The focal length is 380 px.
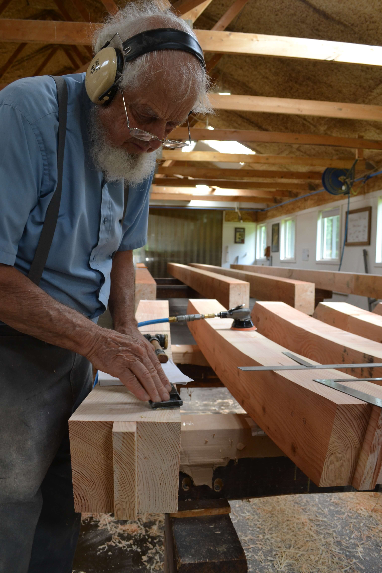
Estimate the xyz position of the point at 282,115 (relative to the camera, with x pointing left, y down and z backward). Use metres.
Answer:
(-1.73, -3.23, -7.12)

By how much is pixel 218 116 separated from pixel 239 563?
8.44m

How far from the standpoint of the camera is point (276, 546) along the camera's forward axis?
1716mm

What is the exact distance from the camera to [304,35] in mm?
5160

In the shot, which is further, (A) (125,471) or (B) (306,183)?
(B) (306,183)

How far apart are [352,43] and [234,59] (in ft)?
7.96

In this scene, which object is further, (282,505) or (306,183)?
(306,183)

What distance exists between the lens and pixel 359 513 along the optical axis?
1.96 meters

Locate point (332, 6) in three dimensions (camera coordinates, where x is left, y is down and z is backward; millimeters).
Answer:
(-1676, -3326, -4477)

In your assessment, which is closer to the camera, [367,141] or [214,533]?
[214,533]

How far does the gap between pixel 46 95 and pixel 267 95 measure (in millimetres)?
6686

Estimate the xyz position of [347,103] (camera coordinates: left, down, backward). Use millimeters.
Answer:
(-2180, -2557, -5254)

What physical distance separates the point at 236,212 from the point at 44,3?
7341 mm

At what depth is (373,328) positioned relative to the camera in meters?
1.61

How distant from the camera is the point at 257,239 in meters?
12.5

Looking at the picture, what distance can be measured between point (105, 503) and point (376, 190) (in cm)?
705

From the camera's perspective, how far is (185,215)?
11.6m

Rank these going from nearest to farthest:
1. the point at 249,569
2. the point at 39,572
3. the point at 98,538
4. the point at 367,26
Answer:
the point at 39,572, the point at 249,569, the point at 98,538, the point at 367,26

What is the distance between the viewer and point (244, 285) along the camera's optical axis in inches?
96.0

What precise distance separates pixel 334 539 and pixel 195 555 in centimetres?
117

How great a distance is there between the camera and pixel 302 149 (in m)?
7.91

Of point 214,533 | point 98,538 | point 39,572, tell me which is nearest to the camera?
point 214,533

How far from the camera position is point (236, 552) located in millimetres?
954
